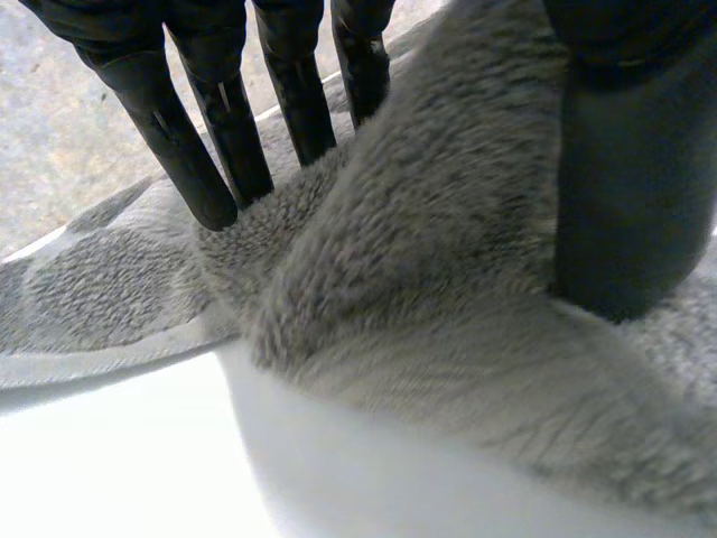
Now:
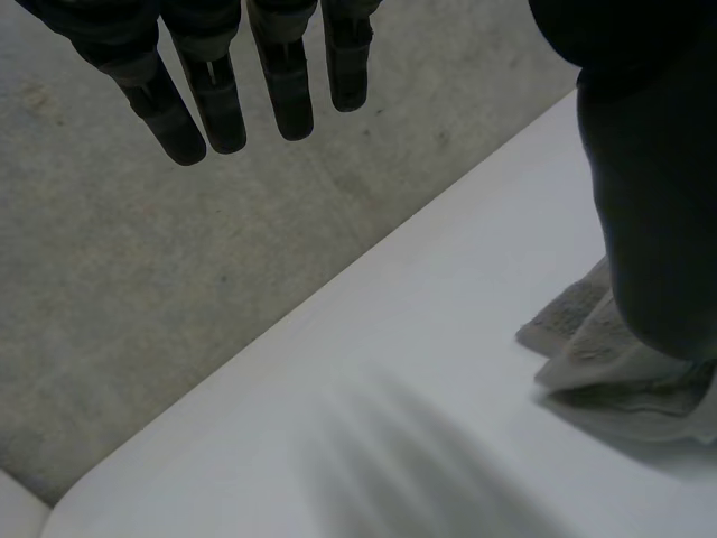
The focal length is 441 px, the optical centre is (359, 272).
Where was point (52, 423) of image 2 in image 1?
out of view
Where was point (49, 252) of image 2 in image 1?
out of view
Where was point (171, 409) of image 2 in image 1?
[30, 246]
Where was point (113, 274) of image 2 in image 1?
out of view
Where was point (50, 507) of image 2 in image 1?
out of view
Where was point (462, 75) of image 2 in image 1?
out of view
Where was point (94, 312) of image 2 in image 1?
out of view
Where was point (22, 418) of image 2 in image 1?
out of view
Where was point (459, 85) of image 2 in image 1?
out of view
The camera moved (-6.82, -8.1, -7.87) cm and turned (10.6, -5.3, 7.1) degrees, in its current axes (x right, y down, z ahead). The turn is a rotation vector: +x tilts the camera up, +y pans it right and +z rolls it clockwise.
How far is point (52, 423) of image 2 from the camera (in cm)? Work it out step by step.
Match in image 1: out of view, so can't triangulate
Estimated depth ~ 57.5 cm
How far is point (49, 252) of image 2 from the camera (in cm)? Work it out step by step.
Match in image 1: out of view, so can't triangulate
Estimated depth ~ 55.0 cm
